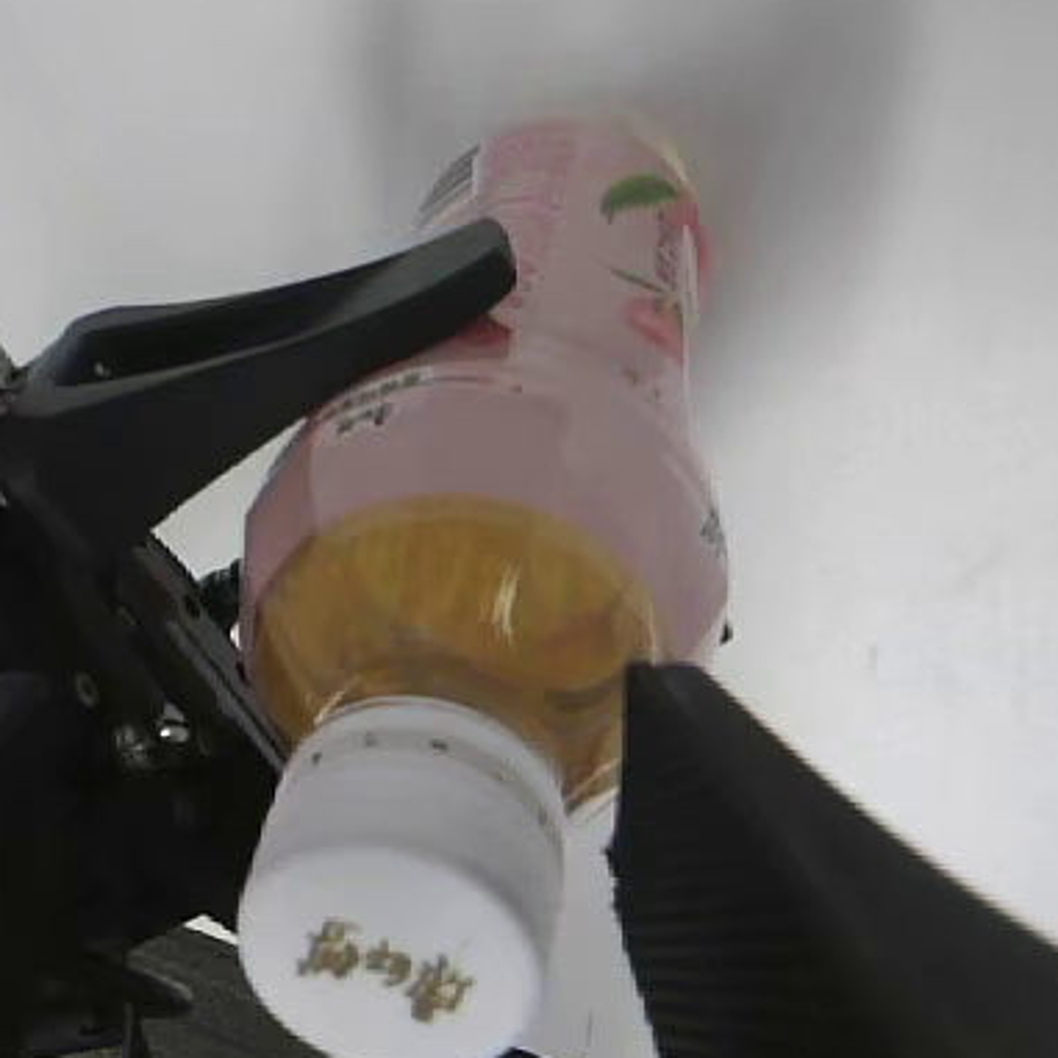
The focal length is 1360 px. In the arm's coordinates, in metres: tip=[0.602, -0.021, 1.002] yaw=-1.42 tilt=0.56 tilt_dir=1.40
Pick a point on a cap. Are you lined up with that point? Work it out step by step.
Cap: at (404, 884)
Where the gripper would land: (337, 771)
Gap right in the picture: about 0.013 m
Gap up in the picture: about -0.002 m
Picture right, in the arm's axes = (cos(yaw), sin(yaw)) = (cos(-1.42), sin(-1.42)) = (0.150, -0.989)
Picture up, in the arm's axes = (-sin(yaw), cos(yaw)) = (0.989, 0.150)
Move = gap right * picture right + gap up * picture up = 0.013 * (0.150, -0.989) + (-0.002) * (0.989, 0.150) = (0.000, -0.013) m
Goal = tip + move = (0.602, -0.021) + (0.000, -0.013) = (0.602, -0.034) m
Length of the move = sqrt(0.000^2 + (-0.013)^2) = 0.013 m
Lined up (within 0.02 m)? 0.013 < 0.02, so yes
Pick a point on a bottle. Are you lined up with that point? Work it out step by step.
Bottle: at (484, 534)
Where the gripper would land: (337, 771)
Gap right in the picture: about 0.004 m
Gap up in the picture: about 0.017 m
Picture right, in the arm's axes = (cos(yaw), sin(yaw)) = (cos(-1.42), sin(-1.42)) = (0.150, -0.989)
Picture up, in the arm's axes = (-sin(yaw), cos(yaw)) = (0.989, 0.150)
Move = gap right * picture right + gap up * picture up = 0.004 * (0.150, -0.989) + 0.017 * (0.989, 0.150) = (0.017, -0.001) m
Goal = tip + move = (0.602, -0.021) + (0.017, -0.001) = (0.619, -0.022) m
Length of the move = sqrt(0.017^2 + (-0.001)^2) = 0.017 m
Lined up (within 0.02 m)? 0.017 < 0.02, so yes
